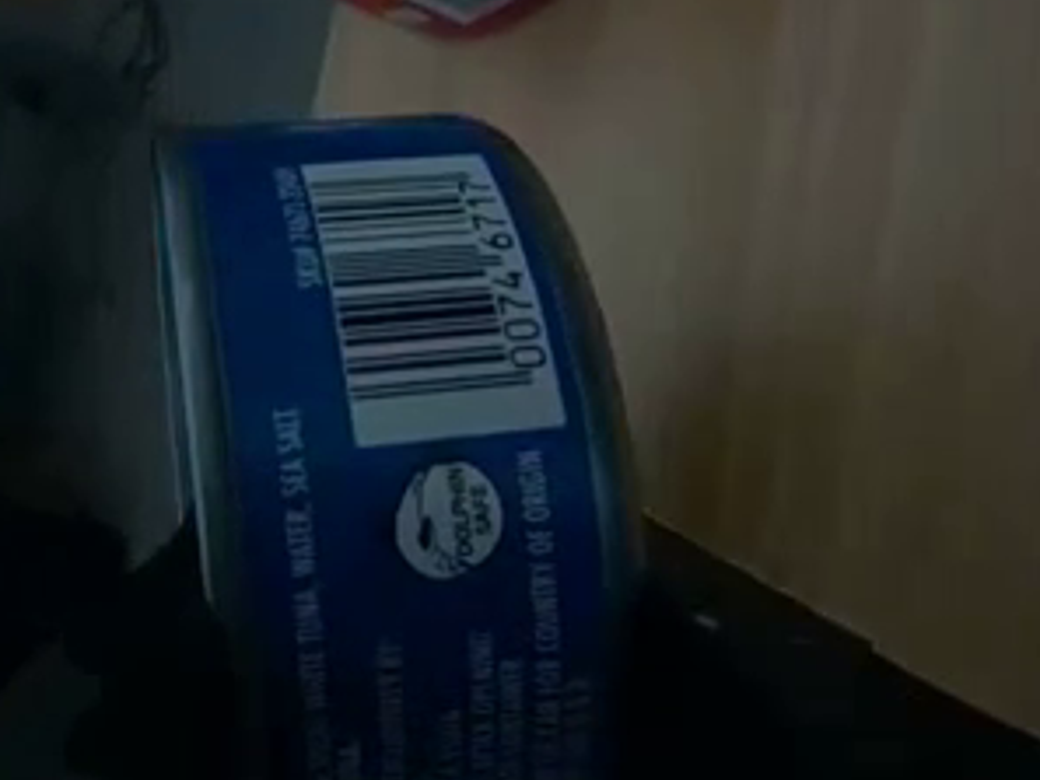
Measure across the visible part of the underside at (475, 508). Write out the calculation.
Physical size ~ 3.2 cm
Edge pixels: (207, 548), (630, 486)
Apparent size = sqrt((630 - 207)**2 + (548 - 486)**2) = 428 px
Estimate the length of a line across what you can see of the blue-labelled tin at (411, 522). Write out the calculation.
Physical size ~ 3.2 cm
Edge pixels: (205, 550), (632, 494)
Apparent size = sqrt((632 - 205)**2 + (550 - 494)**2) = 431 px
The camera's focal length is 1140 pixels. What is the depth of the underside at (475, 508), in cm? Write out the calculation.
Depth = focal length * physical size / apparent size = 1140 * 3.2 / 428 = 8.5 cm
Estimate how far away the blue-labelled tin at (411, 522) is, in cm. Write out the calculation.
Depth = focal length * physical size / apparent size = 1140 * 3.2 / 431 = 8.5 cm
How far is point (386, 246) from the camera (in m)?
0.090
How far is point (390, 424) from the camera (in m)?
0.083
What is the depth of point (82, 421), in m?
2.099
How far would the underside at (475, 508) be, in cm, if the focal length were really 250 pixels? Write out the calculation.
Depth = focal length * physical size / apparent size = 250 * 3.2 / 428 = 1.9 cm
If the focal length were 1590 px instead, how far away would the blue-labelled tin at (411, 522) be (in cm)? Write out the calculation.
Depth = focal length * physical size / apparent size = 1590 * 3.2 / 431 = 11.8 cm
